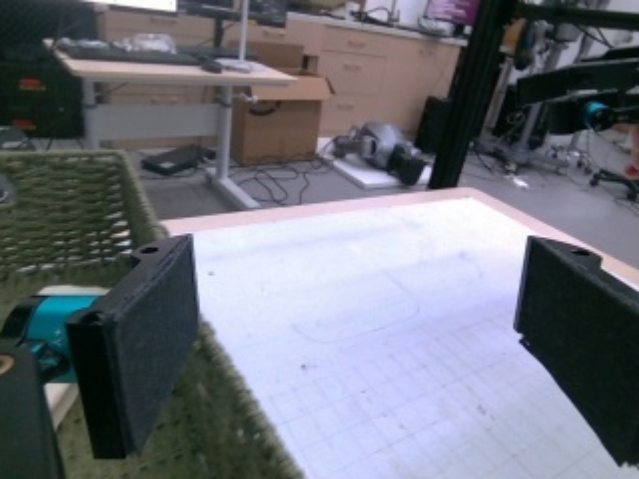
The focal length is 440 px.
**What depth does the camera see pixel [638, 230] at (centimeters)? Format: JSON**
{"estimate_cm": 273.8}

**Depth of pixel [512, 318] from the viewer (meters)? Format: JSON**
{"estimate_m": 0.466}

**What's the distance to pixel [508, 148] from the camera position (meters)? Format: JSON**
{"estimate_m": 3.673}

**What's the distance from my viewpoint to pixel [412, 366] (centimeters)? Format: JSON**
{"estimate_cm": 37.8}

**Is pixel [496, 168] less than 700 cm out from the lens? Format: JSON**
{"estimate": true}

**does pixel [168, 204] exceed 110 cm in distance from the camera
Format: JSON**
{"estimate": true}

